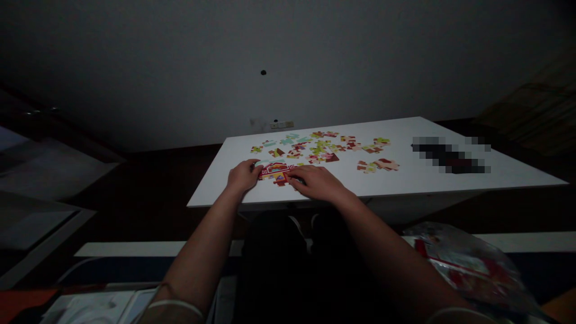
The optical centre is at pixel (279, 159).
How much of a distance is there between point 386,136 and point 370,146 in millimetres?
98

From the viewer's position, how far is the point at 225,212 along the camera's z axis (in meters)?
0.316

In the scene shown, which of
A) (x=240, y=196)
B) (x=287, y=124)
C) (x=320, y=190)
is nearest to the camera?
(x=320, y=190)

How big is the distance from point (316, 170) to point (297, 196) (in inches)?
4.06

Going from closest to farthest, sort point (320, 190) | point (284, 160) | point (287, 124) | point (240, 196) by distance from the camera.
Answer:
point (320, 190) < point (240, 196) < point (284, 160) < point (287, 124)

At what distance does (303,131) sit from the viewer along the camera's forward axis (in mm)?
629

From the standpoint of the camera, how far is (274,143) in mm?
590

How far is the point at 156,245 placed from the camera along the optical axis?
571 mm

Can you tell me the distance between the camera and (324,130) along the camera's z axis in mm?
614

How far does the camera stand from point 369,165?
1.352 ft

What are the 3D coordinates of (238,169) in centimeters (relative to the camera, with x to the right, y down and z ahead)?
(-11.8, 3.7, 40.3)

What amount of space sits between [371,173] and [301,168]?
20.2cm

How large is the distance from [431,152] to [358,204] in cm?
36.5

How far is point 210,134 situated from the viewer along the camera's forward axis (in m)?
1.586

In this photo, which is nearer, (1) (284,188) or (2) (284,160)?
(1) (284,188)

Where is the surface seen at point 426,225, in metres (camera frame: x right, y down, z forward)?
(0.473, 0.278, 0.444)

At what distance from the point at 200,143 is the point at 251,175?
159.0 centimetres

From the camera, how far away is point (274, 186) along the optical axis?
404mm

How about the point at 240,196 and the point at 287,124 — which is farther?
the point at 287,124

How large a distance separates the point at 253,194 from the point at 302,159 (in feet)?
0.711

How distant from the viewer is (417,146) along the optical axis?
0.450 m

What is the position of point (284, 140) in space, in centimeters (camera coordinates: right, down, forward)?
(2.4, -10.8, 59.3)
